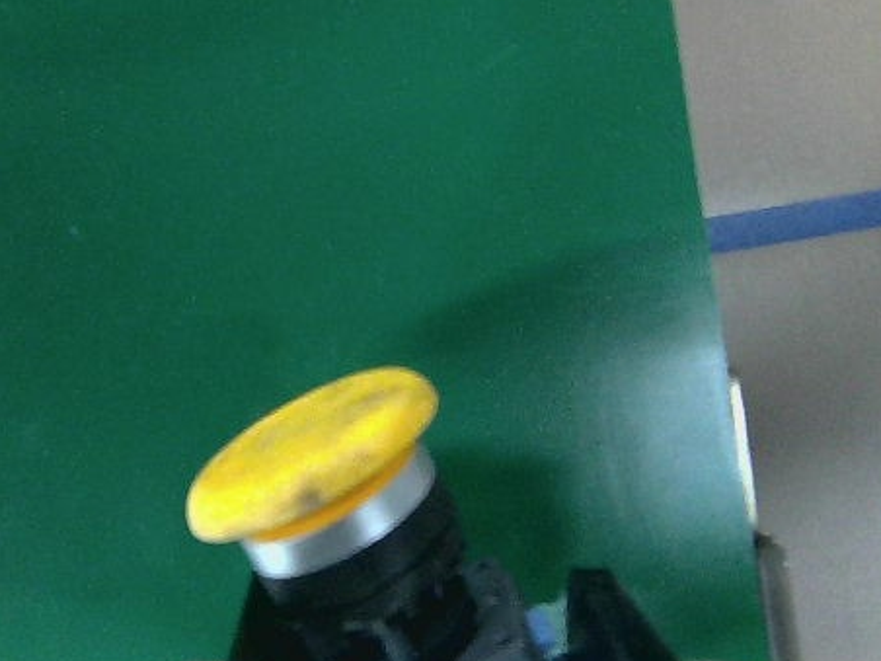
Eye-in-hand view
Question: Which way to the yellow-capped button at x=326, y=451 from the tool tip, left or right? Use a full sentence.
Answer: To reach the yellow-capped button at x=326, y=451, the hand has to go left.

